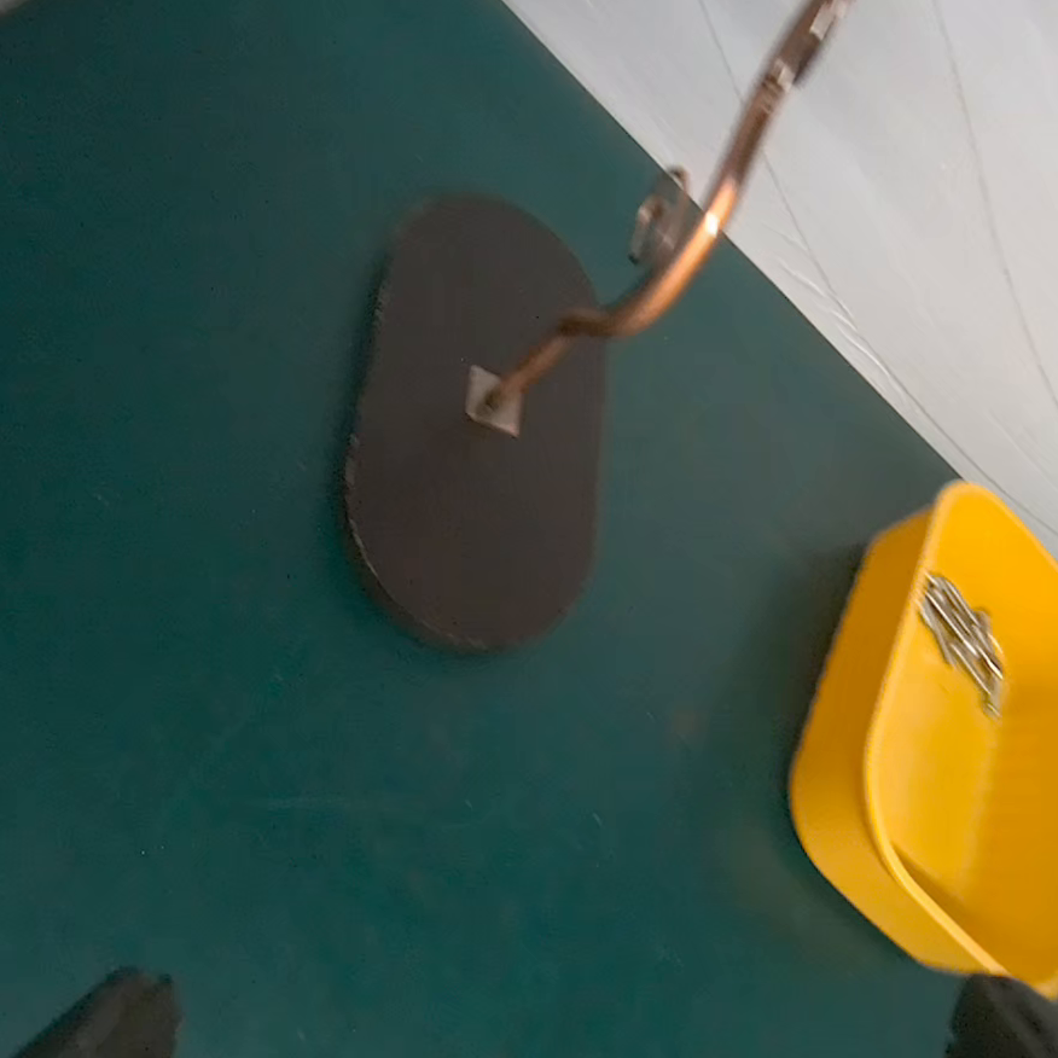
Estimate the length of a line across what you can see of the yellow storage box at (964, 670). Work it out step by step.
True size ~ 24.3 cm
Opposite edges: (923, 961), (990, 494)
Size in the image = sqrt((990 - 923)**2 + (961 - 494)**2) = 472 px
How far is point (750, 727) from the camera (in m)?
0.415
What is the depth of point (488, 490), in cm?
34.9
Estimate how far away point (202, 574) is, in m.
0.302
